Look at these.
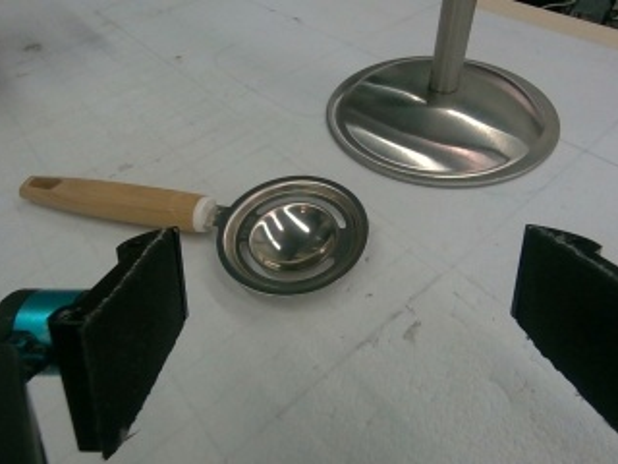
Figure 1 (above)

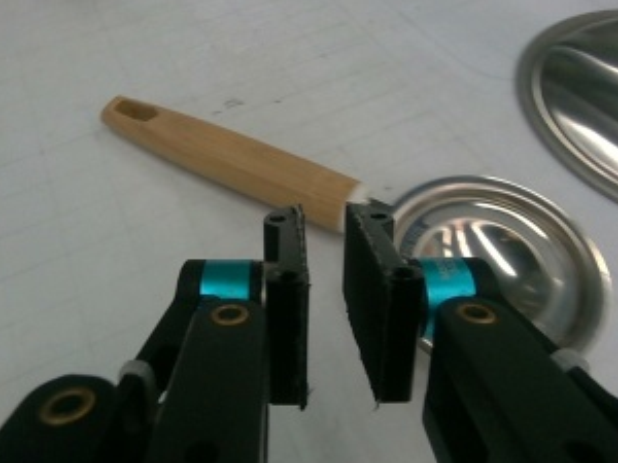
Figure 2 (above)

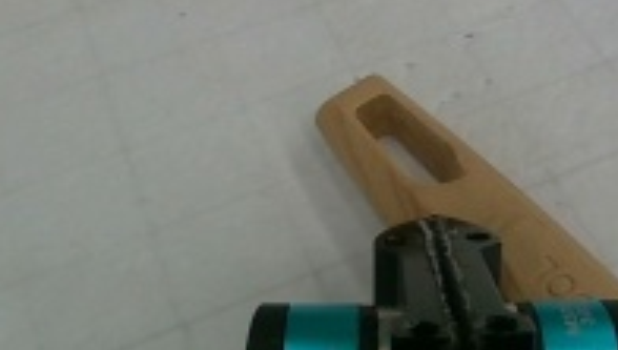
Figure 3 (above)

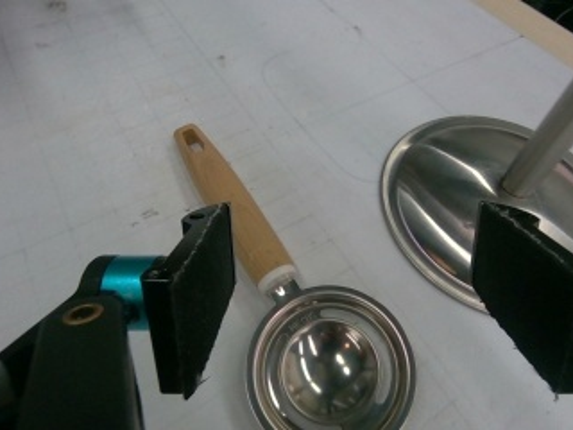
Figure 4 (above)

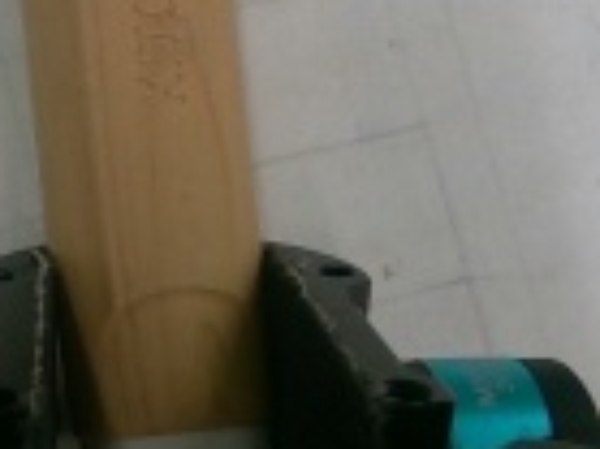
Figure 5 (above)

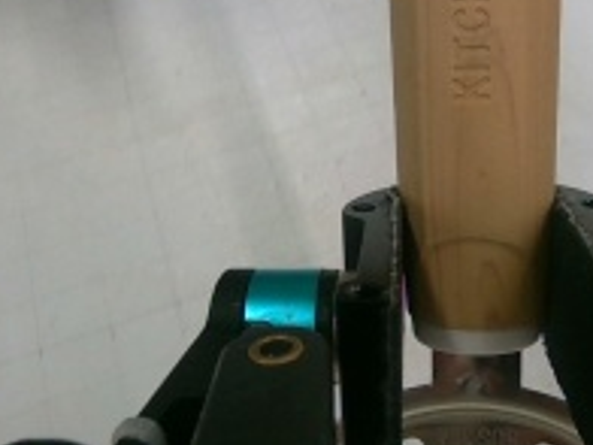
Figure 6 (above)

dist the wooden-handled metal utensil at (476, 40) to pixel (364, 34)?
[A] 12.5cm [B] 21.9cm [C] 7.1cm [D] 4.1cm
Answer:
B
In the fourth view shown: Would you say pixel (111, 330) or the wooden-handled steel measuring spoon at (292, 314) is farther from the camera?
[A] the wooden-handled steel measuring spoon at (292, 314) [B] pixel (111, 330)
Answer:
A
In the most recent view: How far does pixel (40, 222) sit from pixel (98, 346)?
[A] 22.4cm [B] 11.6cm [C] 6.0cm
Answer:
C
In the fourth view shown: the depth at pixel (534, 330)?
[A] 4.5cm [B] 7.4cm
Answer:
B
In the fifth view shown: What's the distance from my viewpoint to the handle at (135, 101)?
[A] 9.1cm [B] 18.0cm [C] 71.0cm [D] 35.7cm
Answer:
A
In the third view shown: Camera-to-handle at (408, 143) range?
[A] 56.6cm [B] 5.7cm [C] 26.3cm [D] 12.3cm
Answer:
D
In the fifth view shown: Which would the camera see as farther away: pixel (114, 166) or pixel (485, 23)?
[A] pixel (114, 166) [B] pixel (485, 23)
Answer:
B
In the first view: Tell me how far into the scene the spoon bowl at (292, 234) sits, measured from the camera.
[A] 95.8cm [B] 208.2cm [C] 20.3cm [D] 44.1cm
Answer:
C
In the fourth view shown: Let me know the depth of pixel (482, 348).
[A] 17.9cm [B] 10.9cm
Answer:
A
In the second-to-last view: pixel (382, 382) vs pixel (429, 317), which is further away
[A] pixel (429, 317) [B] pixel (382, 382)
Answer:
A
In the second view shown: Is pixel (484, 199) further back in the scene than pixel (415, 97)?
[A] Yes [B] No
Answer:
B
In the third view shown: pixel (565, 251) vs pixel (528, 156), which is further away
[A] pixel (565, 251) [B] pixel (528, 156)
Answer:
B
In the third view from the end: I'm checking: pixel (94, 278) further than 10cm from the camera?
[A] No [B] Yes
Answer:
A
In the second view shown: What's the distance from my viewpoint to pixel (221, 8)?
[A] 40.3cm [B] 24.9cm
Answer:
B
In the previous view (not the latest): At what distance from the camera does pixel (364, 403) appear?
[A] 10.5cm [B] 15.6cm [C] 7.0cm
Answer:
C
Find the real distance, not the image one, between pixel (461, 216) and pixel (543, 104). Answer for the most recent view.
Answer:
2.0cm
